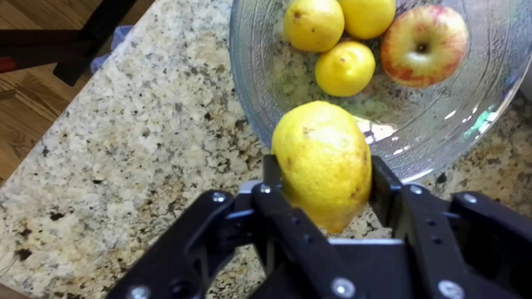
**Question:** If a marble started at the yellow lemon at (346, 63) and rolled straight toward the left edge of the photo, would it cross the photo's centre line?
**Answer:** yes

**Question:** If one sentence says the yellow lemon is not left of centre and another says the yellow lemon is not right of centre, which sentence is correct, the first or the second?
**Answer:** the first

